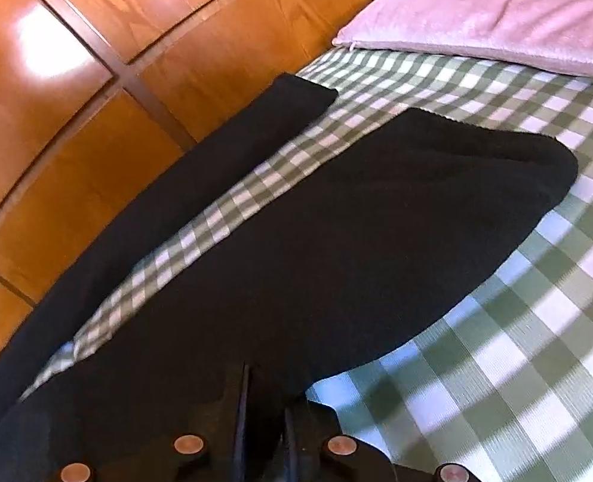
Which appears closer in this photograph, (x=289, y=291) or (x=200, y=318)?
(x=289, y=291)

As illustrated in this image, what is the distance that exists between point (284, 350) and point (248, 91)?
1.450 ft

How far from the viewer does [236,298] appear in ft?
0.58

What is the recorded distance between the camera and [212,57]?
44.9 centimetres

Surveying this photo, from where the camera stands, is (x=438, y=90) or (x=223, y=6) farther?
(x=223, y=6)

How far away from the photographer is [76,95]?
0.40 meters

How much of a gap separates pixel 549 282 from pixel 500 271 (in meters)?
0.02

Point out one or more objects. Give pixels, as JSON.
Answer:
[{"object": "pants", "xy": [355, 241]}]

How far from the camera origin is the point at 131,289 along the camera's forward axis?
27.5 centimetres

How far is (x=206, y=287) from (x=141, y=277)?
4.35 inches

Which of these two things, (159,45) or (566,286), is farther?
(159,45)

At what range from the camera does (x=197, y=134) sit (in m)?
0.49

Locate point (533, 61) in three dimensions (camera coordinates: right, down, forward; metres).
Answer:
(0.171, -0.130, 0.195)

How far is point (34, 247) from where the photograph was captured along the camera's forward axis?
0.46 metres

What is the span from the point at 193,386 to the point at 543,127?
233mm

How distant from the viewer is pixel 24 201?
16.57 inches

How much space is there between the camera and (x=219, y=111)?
1.606 feet

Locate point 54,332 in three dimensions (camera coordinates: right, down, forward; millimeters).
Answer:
(-230, 84, 282)
